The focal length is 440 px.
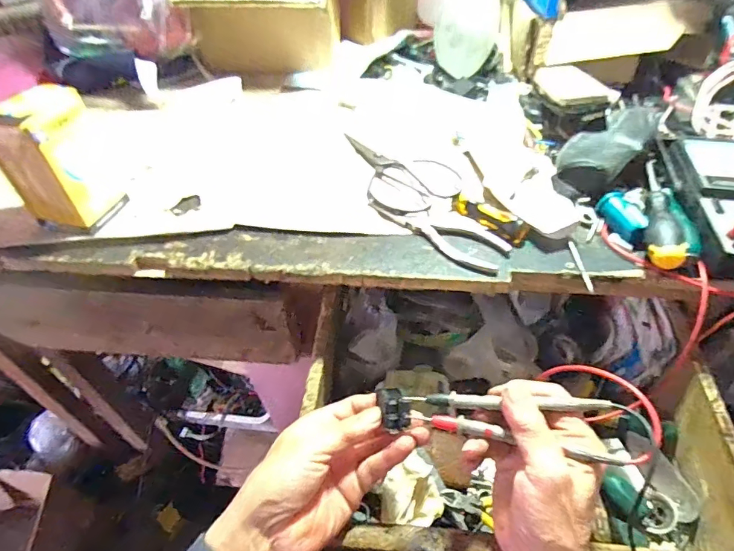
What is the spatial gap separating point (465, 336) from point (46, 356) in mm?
883

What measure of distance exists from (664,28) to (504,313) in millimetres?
426

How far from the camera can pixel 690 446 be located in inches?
16.83

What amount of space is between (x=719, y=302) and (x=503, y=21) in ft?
1.689

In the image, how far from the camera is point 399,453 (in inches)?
13.03

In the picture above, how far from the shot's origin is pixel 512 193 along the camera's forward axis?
472 mm

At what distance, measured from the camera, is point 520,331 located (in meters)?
0.524

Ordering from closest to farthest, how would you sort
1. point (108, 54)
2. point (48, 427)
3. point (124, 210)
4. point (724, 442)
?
point (724, 442)
point (124, 210)
point (108, 54)
point (48, 427)

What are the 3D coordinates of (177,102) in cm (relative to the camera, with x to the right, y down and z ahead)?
(-28.3, -25.9, 65.4)

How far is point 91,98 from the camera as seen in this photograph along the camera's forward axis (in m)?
0.615

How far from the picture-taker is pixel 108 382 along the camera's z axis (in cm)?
93.2

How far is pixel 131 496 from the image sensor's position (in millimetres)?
959

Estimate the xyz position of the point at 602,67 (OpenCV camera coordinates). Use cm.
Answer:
(32.4, -28.5, 59.9)

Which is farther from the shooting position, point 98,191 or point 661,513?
point 98,191

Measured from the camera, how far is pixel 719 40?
1.759 ft

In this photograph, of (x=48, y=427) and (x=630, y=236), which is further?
(x=48, y=427)

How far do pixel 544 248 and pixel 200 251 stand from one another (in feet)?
1.121

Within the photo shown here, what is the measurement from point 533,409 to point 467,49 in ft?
1.718

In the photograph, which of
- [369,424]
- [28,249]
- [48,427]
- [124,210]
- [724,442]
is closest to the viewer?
[369,424]

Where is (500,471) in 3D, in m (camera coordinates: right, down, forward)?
(0.106, 0.155, 0.344)

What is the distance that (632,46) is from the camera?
57.5 centimetres

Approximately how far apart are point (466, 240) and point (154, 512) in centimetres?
97.2

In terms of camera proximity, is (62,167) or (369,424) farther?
(62,167)
